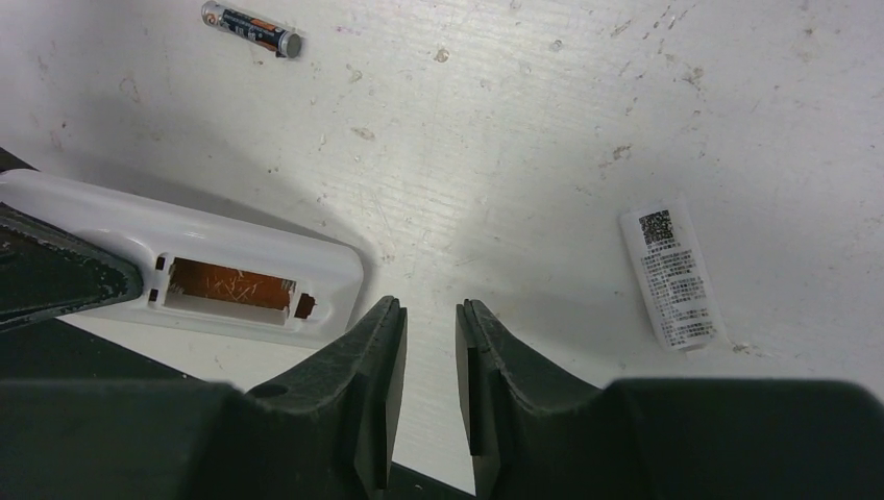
Is the small dark battery at <268, 33> on the gripper's line, within 4 cm? Write 1 for yes and 0 for no.
Answer: 0
The small dark battery at <268, 33> — how far ahead of the fingertips along the approach axis?
Answer: 10.1 cm more.
